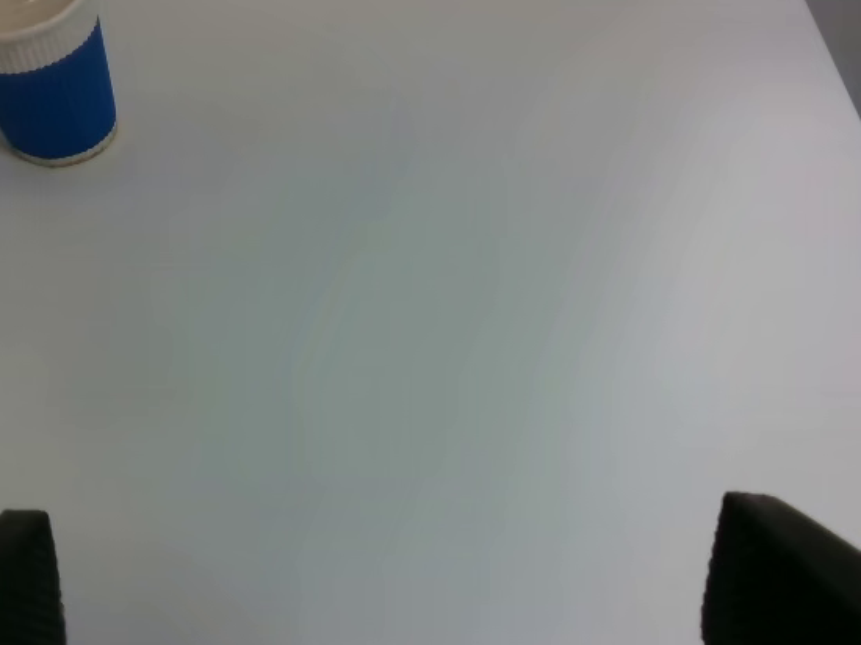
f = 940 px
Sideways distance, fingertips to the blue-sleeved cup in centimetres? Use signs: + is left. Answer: +14.7
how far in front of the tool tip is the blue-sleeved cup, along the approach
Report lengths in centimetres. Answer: 33.5
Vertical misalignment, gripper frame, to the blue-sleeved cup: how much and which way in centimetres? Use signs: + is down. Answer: -4.6
